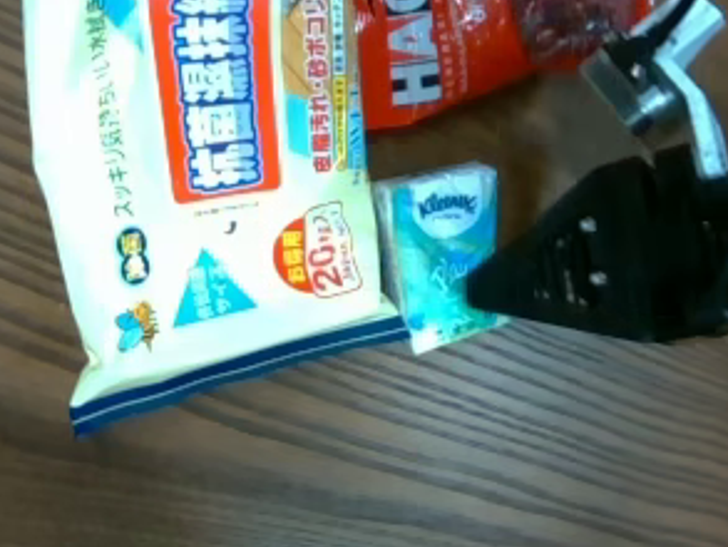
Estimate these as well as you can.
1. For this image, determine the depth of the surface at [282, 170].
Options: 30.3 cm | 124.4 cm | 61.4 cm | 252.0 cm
30.3 cm
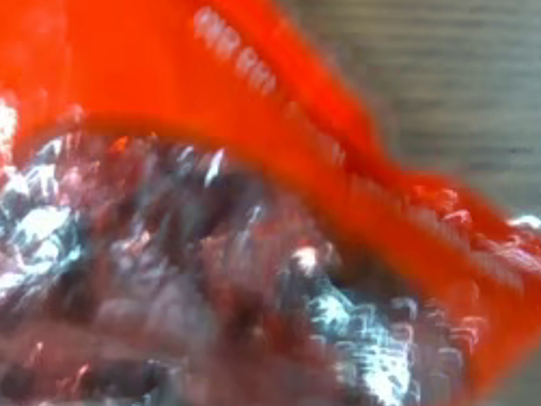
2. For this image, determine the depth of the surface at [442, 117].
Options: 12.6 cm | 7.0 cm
12.6 cm
